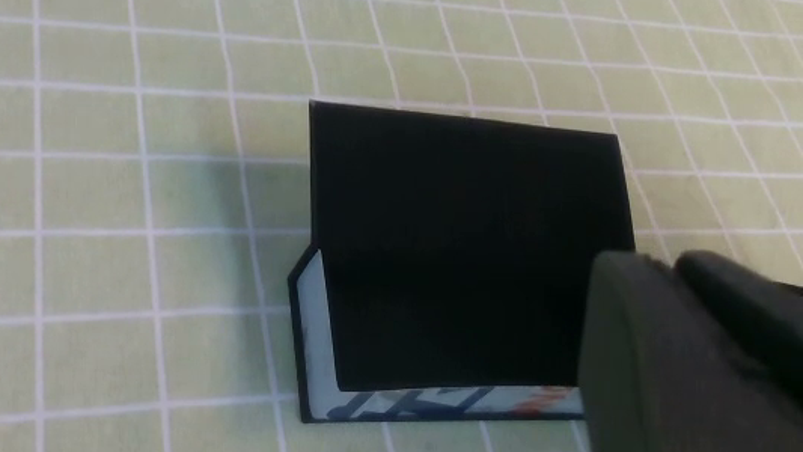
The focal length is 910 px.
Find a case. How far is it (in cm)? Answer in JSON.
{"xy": [455, 258], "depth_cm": 39.5}
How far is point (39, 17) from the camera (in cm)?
47.1
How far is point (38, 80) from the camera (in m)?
0.45
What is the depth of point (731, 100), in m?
0.59
